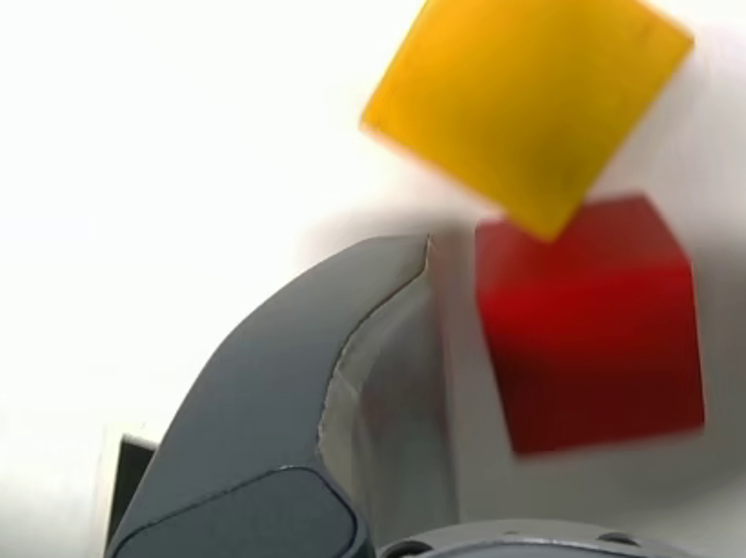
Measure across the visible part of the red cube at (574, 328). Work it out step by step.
Real size ≈ 3.8 cm
Edges: (488, 344), (696, 307)
Apparent size = √((696 − 488)² + (344 − 307)²) = 211 px
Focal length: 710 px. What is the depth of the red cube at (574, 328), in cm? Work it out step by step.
Distance = focal length × real size / apparent size = 710 × 3.8 / 211 = 12.8 cm
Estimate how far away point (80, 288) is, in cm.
18.2
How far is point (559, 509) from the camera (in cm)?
20.6
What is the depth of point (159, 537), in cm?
6.9
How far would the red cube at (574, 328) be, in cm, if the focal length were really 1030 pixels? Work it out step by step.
Distance = focal length × real size / apparent size = 1030 × 3.8 / 211 = 18.5 cm
